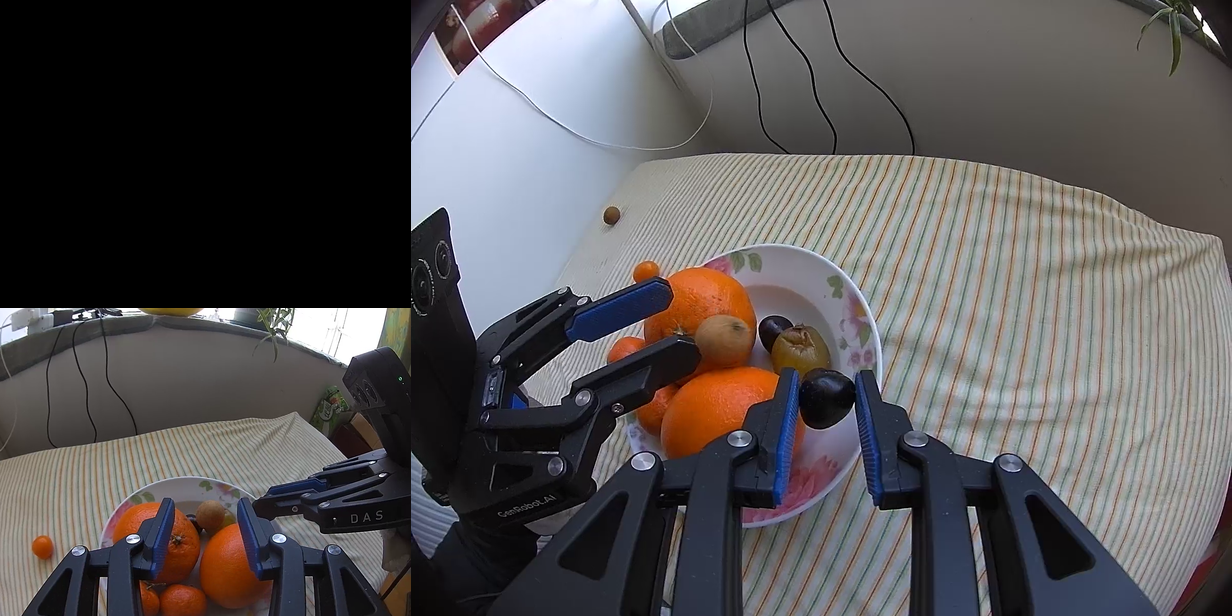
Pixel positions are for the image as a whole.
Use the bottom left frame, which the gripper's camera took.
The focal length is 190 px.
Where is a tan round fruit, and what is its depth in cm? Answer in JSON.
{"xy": [210, 515], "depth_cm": 16.5}
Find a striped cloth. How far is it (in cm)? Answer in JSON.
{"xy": [70, 471], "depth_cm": 22.2}
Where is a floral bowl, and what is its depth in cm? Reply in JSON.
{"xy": [185, 484], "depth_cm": 21.1}
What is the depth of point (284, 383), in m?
0.57
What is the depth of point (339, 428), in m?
0.68
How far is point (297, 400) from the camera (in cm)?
65.1
